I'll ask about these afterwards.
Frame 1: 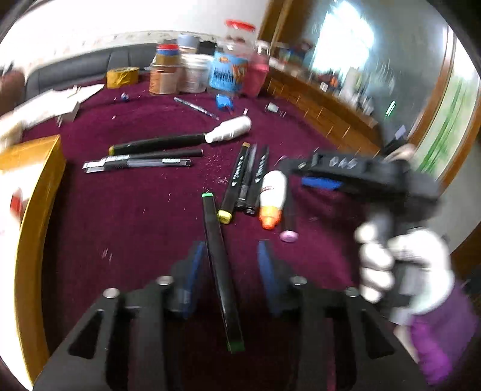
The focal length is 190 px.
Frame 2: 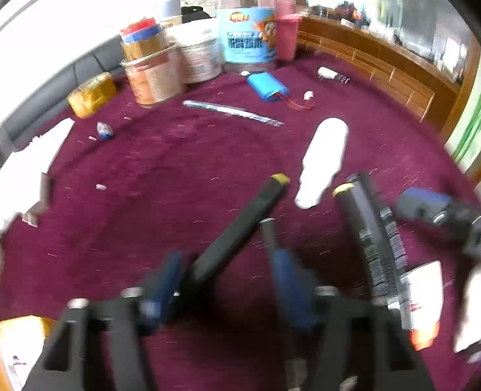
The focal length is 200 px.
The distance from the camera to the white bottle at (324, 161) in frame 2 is 149 mm.
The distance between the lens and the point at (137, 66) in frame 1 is 971 mm.
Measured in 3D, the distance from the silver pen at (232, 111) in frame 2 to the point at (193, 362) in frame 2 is 244 mm.
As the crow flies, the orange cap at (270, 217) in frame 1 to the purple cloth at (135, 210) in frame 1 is 136 mm.
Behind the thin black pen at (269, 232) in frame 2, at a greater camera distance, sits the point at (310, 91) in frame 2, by 123 mm.
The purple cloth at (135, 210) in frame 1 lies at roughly 167 mm from the camera.
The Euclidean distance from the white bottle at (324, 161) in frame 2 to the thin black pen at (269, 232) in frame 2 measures 72 mm.
